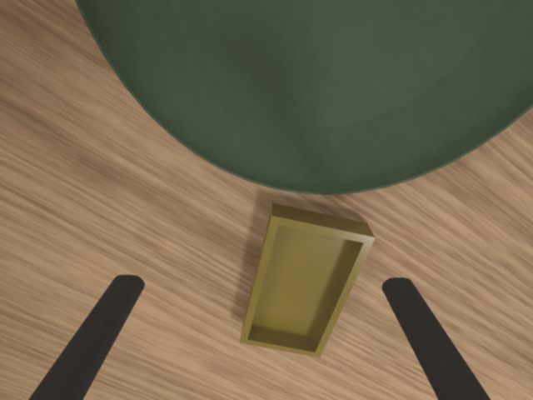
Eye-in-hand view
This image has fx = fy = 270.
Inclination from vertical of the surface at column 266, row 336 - 0°
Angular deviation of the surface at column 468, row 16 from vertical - 90°
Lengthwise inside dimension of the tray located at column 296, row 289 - 9 centimetres
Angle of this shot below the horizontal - 65°
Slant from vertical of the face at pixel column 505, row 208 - 90°
